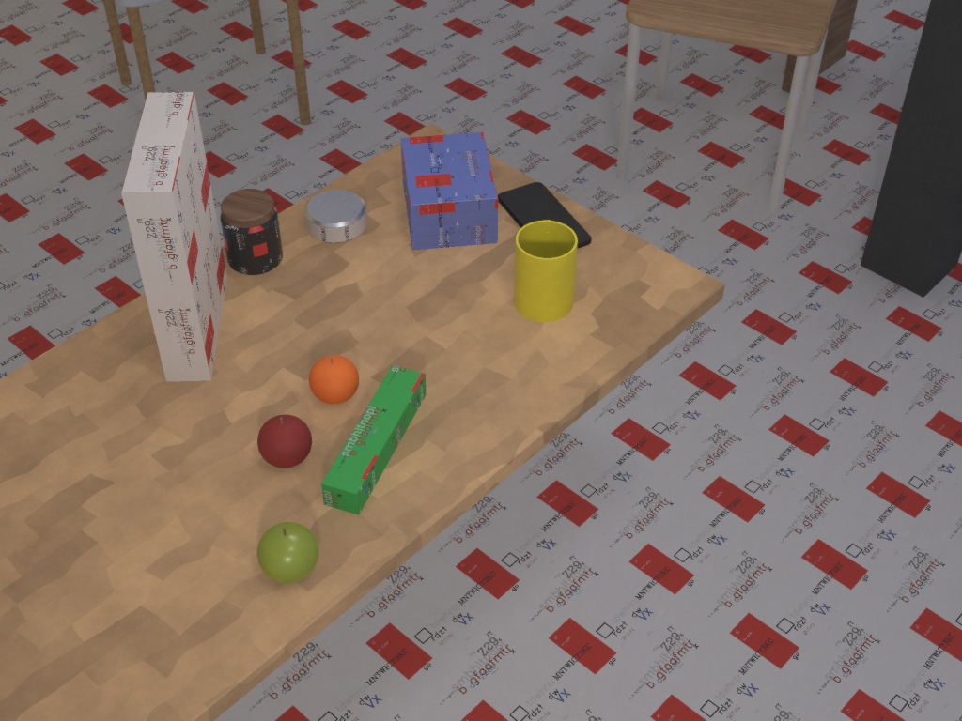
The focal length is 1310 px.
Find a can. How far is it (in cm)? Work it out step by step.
Pixel: (335, 216)
Opposite edges: (305, 216), (365, 216)
Apparent size = 365 - 305 = 60 px
Actual size ≈ 8.3 cm
Distance from the camera = focal length * actual size / apparent size = 1310 * 8.3 / 60 = 181.2 cm
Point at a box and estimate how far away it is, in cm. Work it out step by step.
Pixel: (449, 191)
Opposite edges: (404, 194), (495, 186)
Apparent size = sqrt((495 - 404)^2 + (194 - 186)^2) = 91 px
Actual size ≈ 12.4 cm
Distance from the camera = focal length * actual size / apparent size = 1310 * 12.4 / 91 = 178.5 cm
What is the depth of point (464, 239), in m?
1.81
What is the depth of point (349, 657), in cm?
228.3
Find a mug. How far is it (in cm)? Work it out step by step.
Pixel: (545, 277)
Opposite edges: (541, 321), (548, 219)
Apparent size = sqrt((548 - 541)^2 + (321 - 219)^2) = 102 px
Actual size ≈ 13.2 cm
Distance from the camera = focal length * actual size / apparent size = 1310 * 13.2 / 102 = 169.5 cm
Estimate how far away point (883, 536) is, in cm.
247.2
